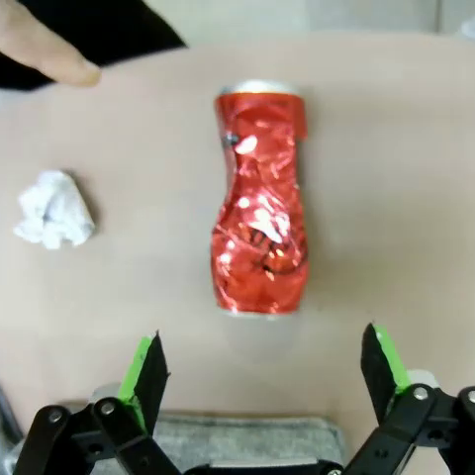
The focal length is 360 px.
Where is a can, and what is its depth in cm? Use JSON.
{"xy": [261, 202], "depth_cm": 18.8}
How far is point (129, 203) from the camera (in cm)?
24.5
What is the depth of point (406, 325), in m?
0.224
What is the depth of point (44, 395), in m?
0.303
